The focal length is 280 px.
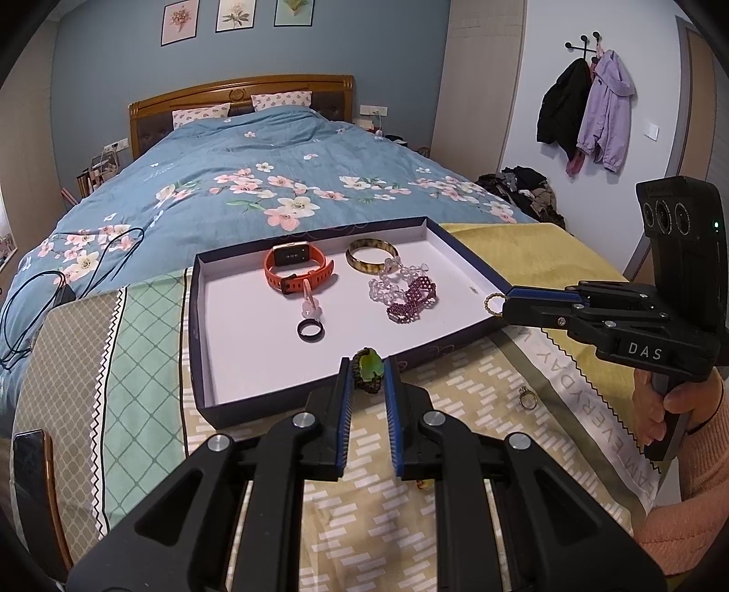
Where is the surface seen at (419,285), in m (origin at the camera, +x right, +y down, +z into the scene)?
(0.053, -0.009, 0.283)

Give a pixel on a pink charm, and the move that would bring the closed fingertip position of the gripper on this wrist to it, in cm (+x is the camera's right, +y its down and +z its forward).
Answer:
[311,306], offset (-5.0, -2.4, 11.8)

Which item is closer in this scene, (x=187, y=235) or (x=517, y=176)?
(x=187, y=235)

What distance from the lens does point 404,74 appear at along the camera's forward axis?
190.1 cm

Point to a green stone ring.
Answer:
[368,368]

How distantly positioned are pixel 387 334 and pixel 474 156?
227.0 centimetres

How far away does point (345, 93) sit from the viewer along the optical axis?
1.81m

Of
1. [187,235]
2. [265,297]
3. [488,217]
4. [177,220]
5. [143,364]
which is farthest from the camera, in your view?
[488,217]

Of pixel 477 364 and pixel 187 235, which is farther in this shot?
pixel 187 235

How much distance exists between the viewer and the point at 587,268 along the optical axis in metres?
0.38

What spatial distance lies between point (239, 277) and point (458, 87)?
2571mm

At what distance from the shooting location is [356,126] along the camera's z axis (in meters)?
1.67

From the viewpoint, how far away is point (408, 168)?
3.356 ft

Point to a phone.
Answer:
(30, 460)

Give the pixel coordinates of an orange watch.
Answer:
(296, 269)

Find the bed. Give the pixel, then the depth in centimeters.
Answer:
(255, 182), 66.3 centimeters

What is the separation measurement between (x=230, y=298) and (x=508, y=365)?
10.82 inches

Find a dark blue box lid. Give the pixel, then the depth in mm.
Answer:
[201,328], 213 mm

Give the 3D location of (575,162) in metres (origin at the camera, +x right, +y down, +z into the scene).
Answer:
(1.227, -0.776, 1.174)

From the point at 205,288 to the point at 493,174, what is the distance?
6.079 ft

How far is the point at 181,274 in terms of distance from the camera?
0.27m

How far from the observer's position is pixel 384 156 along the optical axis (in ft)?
3.65

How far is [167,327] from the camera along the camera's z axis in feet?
0.72
